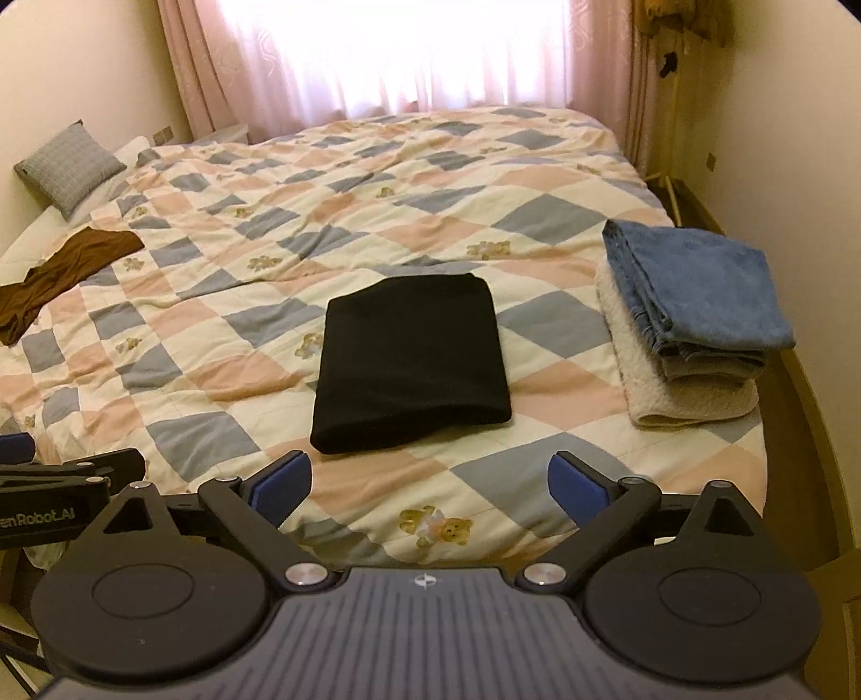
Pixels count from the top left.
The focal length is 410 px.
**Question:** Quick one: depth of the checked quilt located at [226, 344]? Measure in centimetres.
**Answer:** Somewhere near 63.3 cm.

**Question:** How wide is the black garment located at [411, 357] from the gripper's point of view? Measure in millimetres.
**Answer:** It's about 240 mm across.

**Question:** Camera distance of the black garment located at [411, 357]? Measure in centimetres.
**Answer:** 51.5 cm from the camera.

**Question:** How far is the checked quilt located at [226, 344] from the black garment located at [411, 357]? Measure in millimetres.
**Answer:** That's roughly 347 mm.

